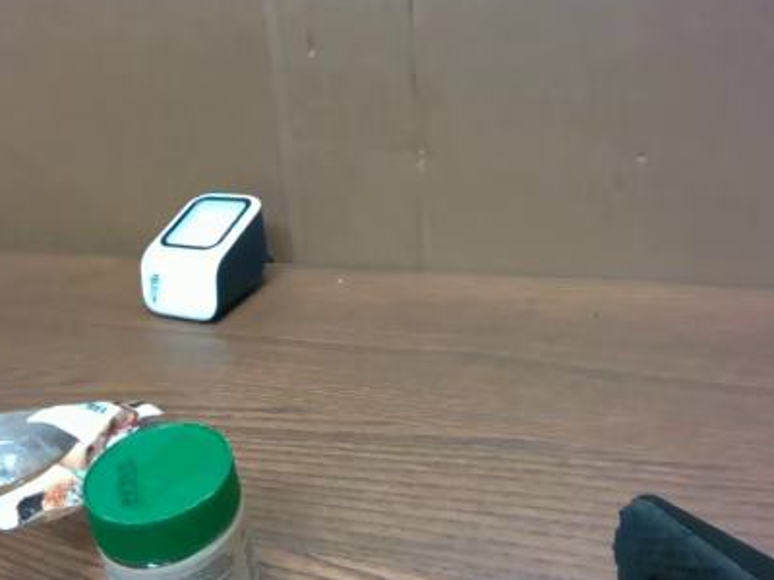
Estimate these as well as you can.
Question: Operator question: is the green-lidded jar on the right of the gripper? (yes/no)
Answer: No.

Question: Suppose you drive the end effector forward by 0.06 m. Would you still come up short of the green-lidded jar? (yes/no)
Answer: Yes.

